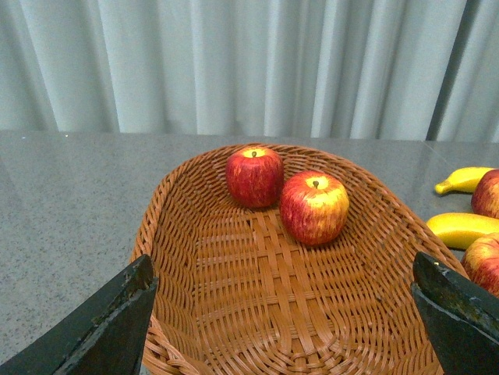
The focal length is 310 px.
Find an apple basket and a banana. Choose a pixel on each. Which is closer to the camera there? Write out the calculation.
Apple basket: pixel (252, 301), depth ≈ 26.2 cm
Banana: pixel (463, 180), depth ≈ 44.2 cm
Depths: 26.2 < 44.2
Answer: apple basket
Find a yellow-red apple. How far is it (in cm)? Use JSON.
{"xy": [480, 259], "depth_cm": 25.2}
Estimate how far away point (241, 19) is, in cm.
58.6
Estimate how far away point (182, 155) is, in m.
0.567
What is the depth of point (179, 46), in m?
0.610
